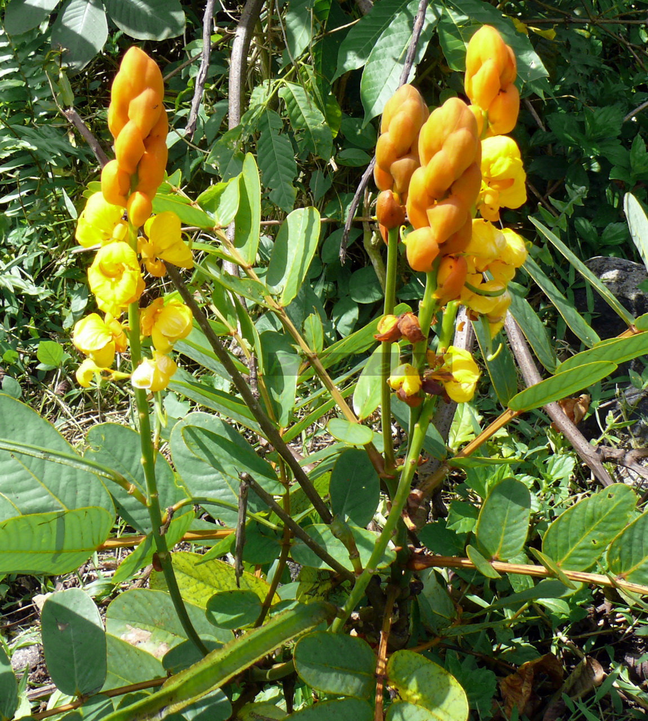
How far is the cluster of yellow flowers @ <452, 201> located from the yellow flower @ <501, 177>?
Estimated: 75mm.

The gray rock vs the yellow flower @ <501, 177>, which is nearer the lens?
Going with the yellow flower.

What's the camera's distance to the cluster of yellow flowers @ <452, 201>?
650mm from the camera.

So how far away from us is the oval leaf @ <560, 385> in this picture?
Somewhere near 825mm.

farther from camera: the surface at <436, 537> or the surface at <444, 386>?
The surface at <436, 537>, by depth.

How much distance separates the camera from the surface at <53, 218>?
The camera is 1858mm from the surface at <53, 218>.

